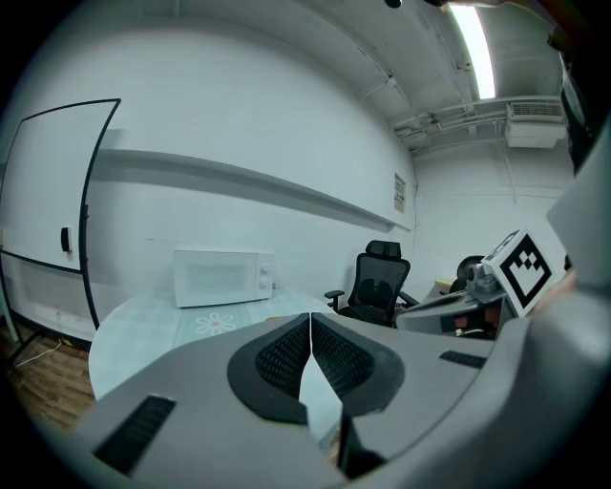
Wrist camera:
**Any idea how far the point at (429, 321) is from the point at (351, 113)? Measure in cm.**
approx. 196.5 cm

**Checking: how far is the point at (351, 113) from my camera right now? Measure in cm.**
approx. 125.4 cm

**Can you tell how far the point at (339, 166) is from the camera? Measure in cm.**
approx. 118.7 cm

